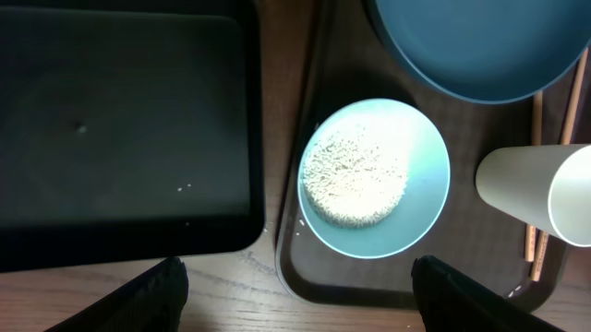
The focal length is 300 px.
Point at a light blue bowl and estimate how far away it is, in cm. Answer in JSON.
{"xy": [376, 241], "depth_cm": 24.9}
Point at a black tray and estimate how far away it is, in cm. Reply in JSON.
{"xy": [132, 144], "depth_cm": 23.4}
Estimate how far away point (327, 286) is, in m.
0.28
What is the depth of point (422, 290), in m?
0.09
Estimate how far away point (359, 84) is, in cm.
26.0
